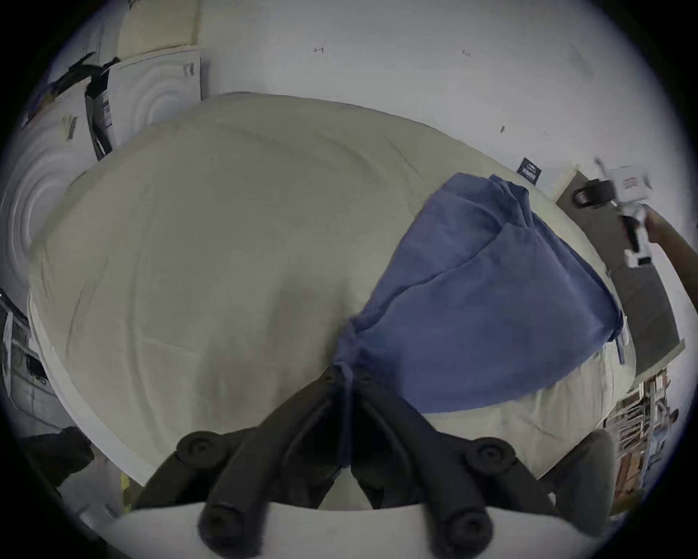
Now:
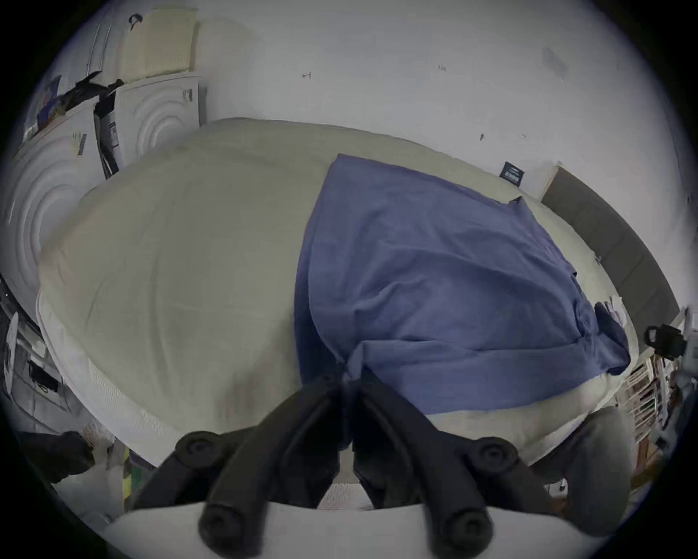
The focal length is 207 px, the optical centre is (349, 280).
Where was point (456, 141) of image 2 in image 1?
[475, 130]
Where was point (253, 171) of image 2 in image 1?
[254, 152]
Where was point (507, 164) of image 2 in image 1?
[525, 160]
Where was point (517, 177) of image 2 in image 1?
[534, 175]
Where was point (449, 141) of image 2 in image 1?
[468, 130]
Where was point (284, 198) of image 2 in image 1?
[290, 189]
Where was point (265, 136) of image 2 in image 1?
[271, 111]
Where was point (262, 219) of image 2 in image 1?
[262, 218]
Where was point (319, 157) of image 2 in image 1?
[332, 138]
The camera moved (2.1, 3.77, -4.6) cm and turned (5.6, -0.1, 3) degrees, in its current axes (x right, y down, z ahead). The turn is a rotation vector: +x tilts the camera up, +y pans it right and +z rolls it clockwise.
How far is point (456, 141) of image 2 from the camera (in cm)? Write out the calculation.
In image 1: (475, 130)
Lens distortion: too large to triangulate
Depth by eye ≈ 85.1 cm
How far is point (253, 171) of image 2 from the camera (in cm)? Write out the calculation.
In image 1: (254, 152)
Lens distortion: too large to triangulate
Depth by eye ≈ 30.4 cm
